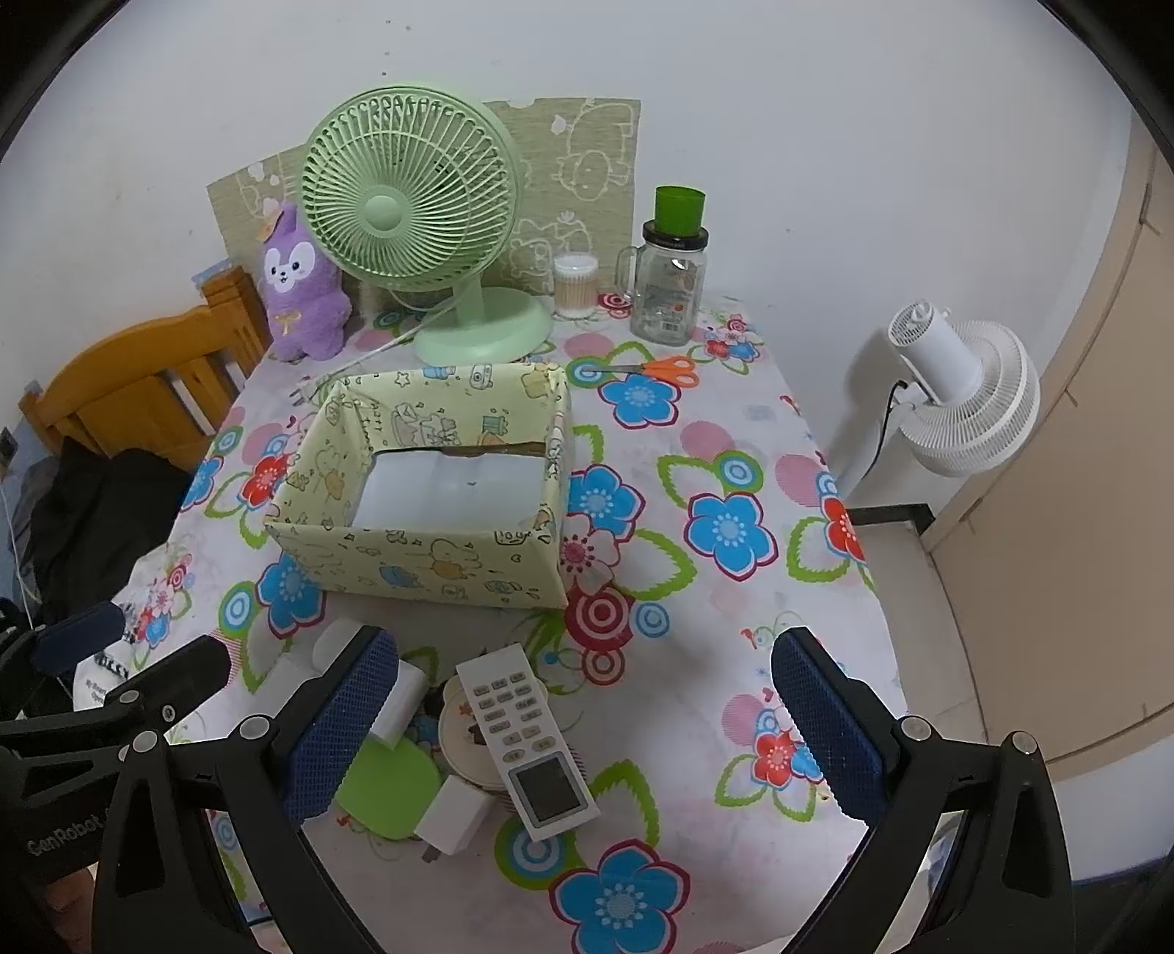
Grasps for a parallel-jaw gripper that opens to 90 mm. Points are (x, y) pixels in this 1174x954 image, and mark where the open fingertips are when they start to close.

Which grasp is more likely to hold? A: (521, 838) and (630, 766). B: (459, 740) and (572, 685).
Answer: B

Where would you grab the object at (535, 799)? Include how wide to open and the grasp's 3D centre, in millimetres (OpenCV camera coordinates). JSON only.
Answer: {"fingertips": [[483, 763], [576, 727]], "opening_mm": 65, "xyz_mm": [-34, 153, 254]}

